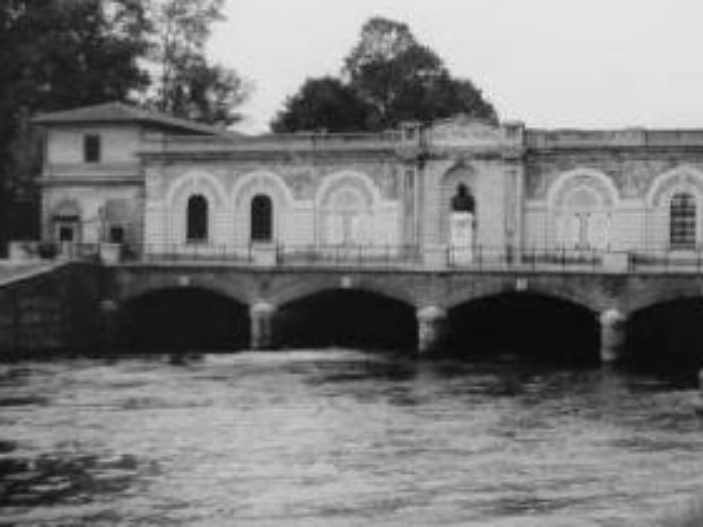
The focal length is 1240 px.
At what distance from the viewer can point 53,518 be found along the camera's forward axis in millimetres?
16119

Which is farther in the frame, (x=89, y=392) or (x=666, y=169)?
(x=666, y=169)

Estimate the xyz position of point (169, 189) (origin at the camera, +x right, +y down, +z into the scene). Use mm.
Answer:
(-7562, -3110, 52496)

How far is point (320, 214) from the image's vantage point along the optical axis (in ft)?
165

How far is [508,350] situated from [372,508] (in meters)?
27.9

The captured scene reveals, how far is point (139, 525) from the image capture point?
15.5m

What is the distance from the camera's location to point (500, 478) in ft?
57.7

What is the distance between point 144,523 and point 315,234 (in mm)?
34912

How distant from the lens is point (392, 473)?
60.3 feet

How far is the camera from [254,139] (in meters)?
51.2

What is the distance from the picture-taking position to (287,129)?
68.7 metres

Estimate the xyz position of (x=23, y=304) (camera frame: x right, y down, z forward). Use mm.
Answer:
(-10727, 1345, 41907)

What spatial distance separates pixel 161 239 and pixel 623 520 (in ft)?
132

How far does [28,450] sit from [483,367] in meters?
17.2

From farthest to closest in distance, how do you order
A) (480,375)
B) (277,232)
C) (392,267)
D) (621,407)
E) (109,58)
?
(109,58) > (277,232) > (392,267) > (480,375) > (621,407)

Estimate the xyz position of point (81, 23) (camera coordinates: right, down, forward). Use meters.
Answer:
(-13.55, -12.11, 63.47)

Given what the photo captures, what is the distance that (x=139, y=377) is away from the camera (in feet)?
108

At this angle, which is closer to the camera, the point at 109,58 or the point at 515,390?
the point at 515,390

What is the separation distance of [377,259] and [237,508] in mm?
27453

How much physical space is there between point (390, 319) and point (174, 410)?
23.9m

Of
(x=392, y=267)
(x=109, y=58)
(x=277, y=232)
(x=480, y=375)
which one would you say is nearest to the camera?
(x=480, y=375)

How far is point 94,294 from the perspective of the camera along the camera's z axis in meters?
46.0

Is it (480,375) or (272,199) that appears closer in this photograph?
(480,375)
